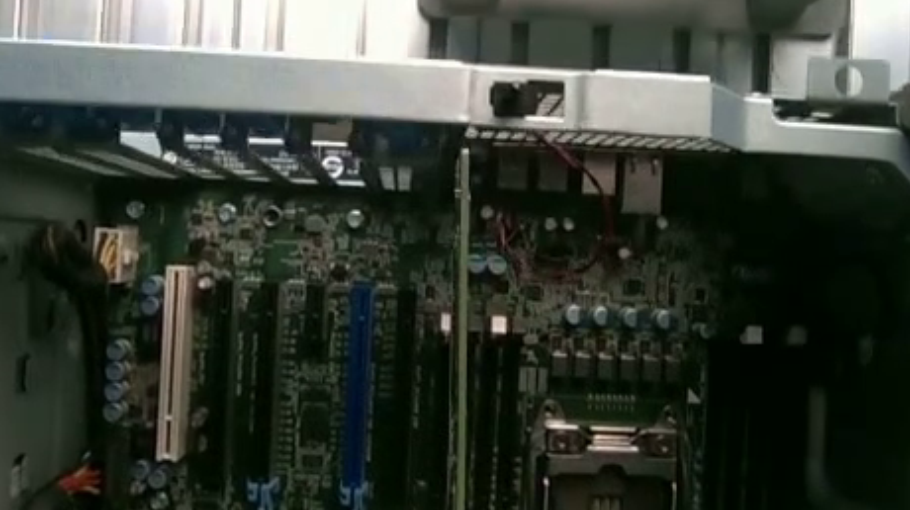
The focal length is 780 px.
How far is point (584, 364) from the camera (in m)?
0.35
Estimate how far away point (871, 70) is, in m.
0.23
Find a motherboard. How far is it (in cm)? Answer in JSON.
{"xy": [311, 457], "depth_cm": 35.5}
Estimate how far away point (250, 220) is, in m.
0.36
